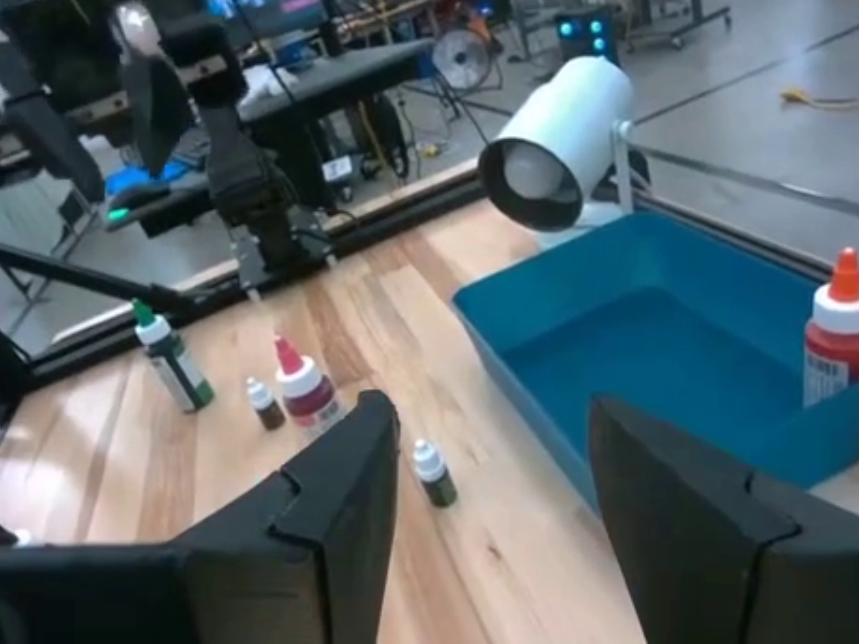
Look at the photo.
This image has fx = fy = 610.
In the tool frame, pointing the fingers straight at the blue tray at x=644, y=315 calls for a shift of 16 cm to the right and 13 cm down.
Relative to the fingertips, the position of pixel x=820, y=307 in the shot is higher.
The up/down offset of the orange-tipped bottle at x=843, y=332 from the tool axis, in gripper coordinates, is 6 cm down.
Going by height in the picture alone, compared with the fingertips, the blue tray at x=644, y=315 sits higher.
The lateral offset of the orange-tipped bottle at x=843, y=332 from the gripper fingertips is 19 cm to the right.
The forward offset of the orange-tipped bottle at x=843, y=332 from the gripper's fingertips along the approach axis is 19 cm.
